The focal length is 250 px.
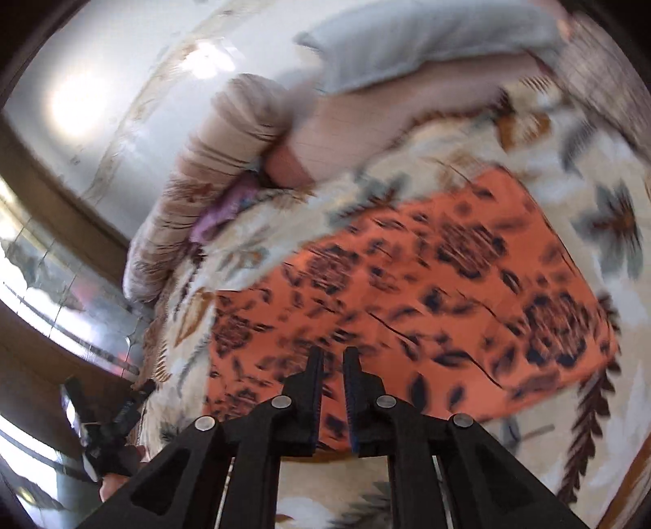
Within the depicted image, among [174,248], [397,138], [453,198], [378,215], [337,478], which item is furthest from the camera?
[174,248]

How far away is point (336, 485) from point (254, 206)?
54.3cm

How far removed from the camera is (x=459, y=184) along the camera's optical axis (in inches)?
11.59

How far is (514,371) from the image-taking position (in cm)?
13.8

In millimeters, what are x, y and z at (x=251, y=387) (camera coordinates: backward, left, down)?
(-269, 93, 118)

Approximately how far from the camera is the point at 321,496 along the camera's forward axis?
18.1 cm

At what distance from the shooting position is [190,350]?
430 millimetres

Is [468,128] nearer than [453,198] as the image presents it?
No

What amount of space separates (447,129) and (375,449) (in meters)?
0.492

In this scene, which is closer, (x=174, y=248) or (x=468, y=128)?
(x=468, y=128)

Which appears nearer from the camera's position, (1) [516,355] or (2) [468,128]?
(1) [516,355]

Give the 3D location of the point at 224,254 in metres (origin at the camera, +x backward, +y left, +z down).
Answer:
(-0.536, 0.243, -0.076)

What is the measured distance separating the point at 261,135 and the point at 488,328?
0.448 metres

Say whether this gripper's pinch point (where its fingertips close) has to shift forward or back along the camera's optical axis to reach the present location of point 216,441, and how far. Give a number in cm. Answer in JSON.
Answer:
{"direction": "back", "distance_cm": 6.8}

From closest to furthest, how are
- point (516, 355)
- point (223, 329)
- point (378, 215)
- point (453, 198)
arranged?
point (516, 355), point (453, 198), point (378, 215), point (223, 329)

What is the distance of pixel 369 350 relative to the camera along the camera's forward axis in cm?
21.6

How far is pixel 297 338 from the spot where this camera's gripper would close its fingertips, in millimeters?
149

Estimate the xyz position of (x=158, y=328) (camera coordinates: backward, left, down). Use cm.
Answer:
(-56.5, 47.0, 11.2)

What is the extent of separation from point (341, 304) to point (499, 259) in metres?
0.172

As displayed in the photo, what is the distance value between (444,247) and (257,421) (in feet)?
0.787

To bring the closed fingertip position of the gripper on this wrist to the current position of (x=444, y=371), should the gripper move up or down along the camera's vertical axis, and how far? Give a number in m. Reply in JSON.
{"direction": "down", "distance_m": 0.028}

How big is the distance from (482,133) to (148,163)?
108.0 centimetres

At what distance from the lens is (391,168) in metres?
0.392

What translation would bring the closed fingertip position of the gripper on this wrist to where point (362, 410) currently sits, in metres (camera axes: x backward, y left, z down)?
(0.052, -0.010, 0.005)

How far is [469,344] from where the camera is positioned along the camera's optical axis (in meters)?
0.172

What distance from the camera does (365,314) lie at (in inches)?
9.51

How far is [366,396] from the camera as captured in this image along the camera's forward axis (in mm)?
85
